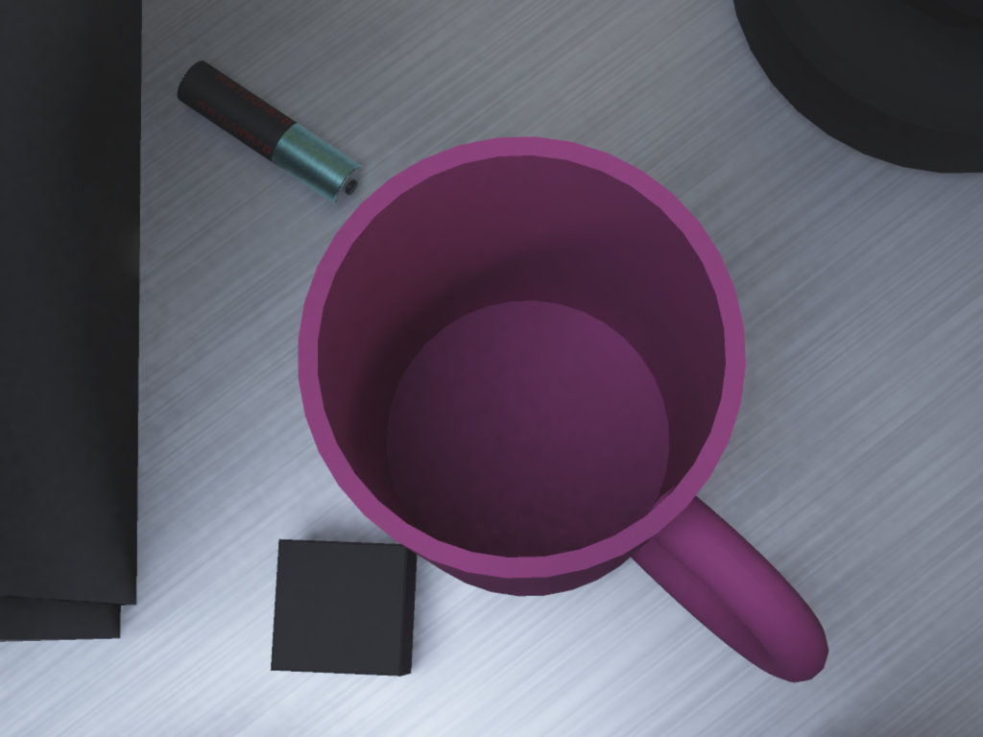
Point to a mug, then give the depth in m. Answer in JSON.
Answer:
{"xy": [543, 385], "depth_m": 0.354}

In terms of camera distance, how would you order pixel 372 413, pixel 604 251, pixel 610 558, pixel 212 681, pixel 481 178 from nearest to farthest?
pixel 610 558
pixel 481 178
pixel 604 251
pixel 372 413
pixel 212 681

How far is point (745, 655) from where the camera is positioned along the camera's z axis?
305 mm

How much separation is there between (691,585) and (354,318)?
0.300 ft

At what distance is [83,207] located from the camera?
0.321 metres

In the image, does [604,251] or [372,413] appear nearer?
[604,251]

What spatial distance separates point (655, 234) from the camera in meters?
0.262

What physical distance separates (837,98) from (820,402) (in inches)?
2.59

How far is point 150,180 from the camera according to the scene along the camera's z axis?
0.369m

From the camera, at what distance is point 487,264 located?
318 millimetres

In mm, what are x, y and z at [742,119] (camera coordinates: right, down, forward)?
(57, -56, 367)

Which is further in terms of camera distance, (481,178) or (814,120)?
(814,120)

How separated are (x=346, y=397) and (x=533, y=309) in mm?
86

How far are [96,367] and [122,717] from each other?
0.079m

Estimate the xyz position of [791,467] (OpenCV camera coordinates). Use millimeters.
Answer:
(65, 22, 354)

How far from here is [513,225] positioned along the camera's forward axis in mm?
291

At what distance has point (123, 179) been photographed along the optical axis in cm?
35.3

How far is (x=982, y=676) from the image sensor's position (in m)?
0.345
